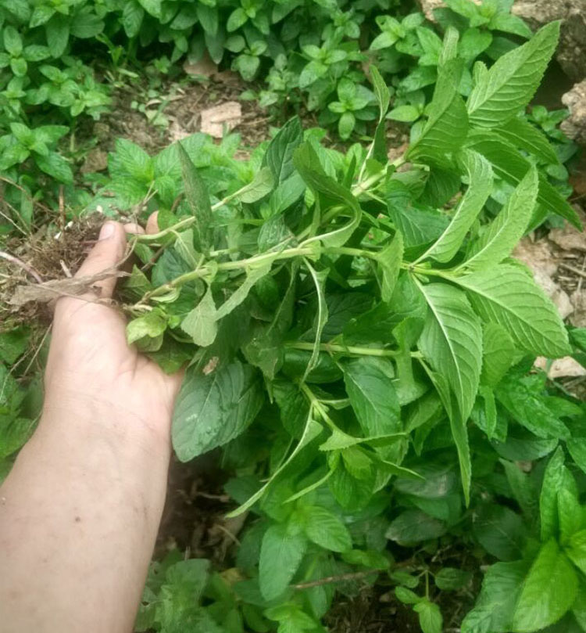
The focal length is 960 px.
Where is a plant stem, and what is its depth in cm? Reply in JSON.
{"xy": [348, 349], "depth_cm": 56.6}
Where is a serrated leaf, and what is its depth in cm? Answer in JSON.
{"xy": [453, 341], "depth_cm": 50.6}
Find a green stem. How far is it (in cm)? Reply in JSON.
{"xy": [226, 267], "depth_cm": 56.5}
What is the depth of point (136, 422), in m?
0.635
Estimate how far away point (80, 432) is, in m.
0.616
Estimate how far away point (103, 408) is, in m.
0.628
